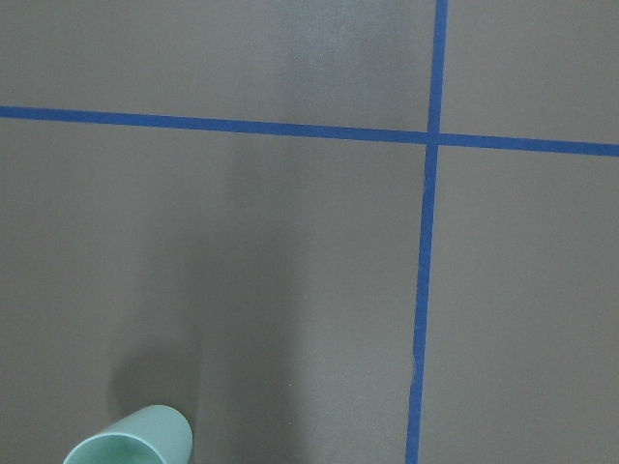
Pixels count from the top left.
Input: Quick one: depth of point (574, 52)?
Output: Around 374 millimeters.
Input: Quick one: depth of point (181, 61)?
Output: Around 383 millimeters.
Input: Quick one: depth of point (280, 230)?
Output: Around 376 millimeters.
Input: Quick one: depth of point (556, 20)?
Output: Around 376 millimeters.
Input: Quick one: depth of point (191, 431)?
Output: Around 365 millimeters.
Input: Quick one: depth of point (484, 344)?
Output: Around 368 millimeters.
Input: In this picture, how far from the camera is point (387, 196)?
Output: Around 374 millimeters.
